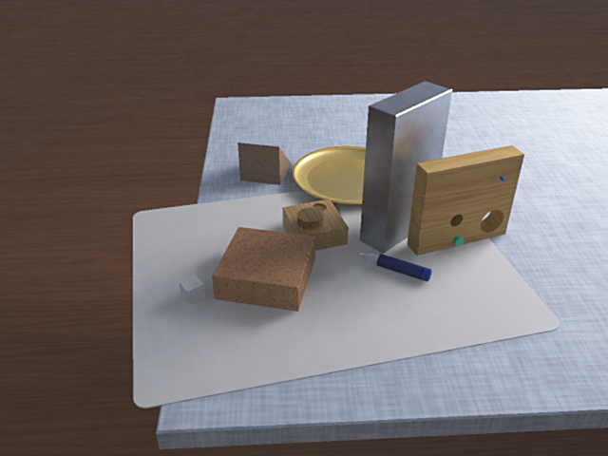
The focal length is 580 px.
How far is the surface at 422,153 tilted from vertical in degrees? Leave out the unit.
0

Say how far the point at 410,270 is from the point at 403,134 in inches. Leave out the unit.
6.5

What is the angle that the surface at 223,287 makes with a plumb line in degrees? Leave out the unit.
0

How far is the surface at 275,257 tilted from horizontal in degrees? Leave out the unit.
0

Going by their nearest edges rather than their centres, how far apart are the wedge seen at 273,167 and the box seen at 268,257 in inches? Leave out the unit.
6.9

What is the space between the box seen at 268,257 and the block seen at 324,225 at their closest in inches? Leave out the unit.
0.2

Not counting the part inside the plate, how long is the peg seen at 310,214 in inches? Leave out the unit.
0.5

